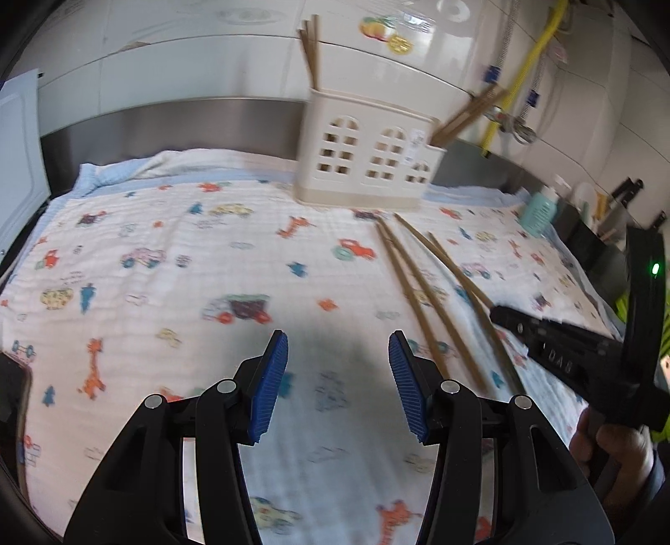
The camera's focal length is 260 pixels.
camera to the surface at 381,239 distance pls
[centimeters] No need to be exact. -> 29 cm
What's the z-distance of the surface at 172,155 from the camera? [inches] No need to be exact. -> 12 in
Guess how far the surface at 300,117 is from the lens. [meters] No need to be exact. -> 0.35 m
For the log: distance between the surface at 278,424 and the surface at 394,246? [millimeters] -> 223 mm
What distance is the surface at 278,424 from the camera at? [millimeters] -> 133 mm
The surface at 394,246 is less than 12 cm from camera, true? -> nope
